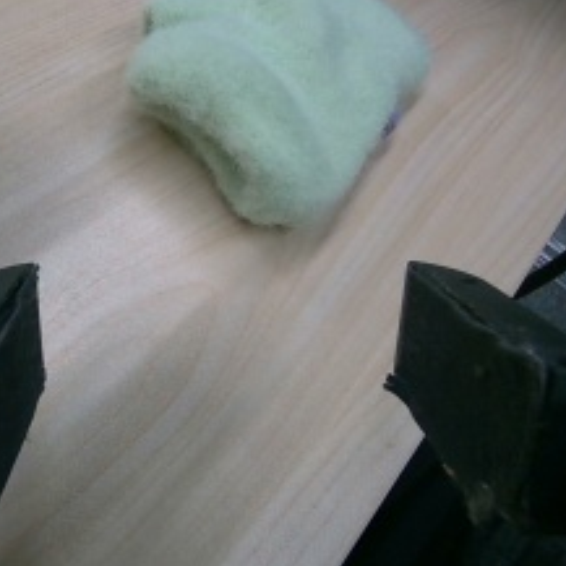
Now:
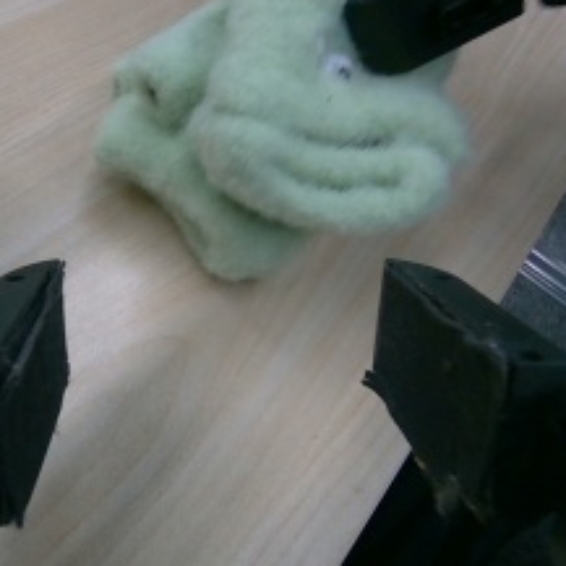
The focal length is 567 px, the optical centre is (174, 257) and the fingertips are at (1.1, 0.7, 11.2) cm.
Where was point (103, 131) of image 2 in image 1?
[132, 71]
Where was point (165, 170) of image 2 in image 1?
[201, 110]
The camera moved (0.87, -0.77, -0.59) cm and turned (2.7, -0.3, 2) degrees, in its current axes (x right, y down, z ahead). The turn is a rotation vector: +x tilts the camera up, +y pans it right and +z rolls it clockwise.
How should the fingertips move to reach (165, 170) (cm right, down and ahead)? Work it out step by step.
In image 1: (201, 110)
Lens distortion: small
With the camera's turn undone = (201, 110) rotated by (-2.7, 0.3, -2) degrees = (199, 137)
Parallax in x = 199 - 165 = 34 px
Pixels from centre = 199 - 174 = 25 px
Depth = (focal length * move right - pixels from centre * move ahead) / parallax = (567 * 0.87 - 25 * (-0.59)) / 34 = (493.29 - (-14.75)) / 34 = 508.04 / 34 = 14.9 cm
Right of the camera = (x - centre x) * depth / focal length = (165 - 174) * 14.9 / 567 = -0.2 cm
Down from the camera = (y - centre y) * depth / focal length = (170 - 257) * 14.9 / 567 = -2.3 cm
Offset = (right, down, depth) - fingertips = (-0.2, -2.3, 14.9) - (1.1, 0.7, 11.2) = (-1.3, -3.0, 3.7) cm
Would closing now pinch that exact spot? no
